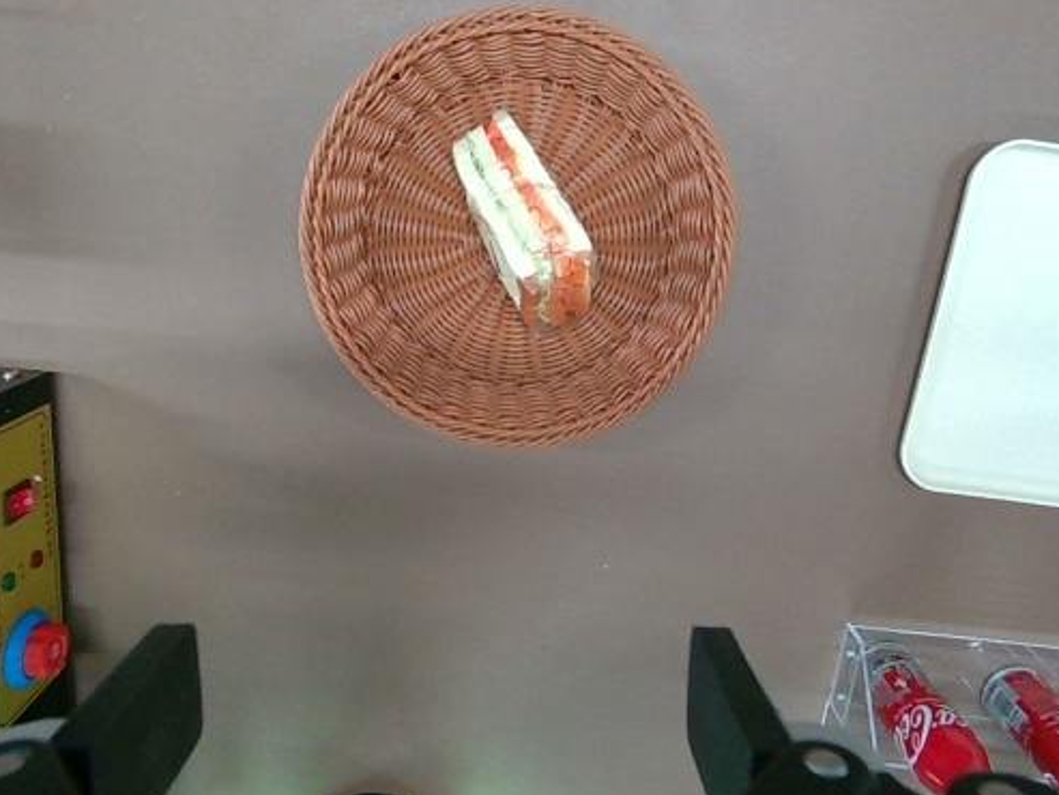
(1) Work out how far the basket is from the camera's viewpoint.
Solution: approx. 24.3 inches
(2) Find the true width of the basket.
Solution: approx. 11.4 inches
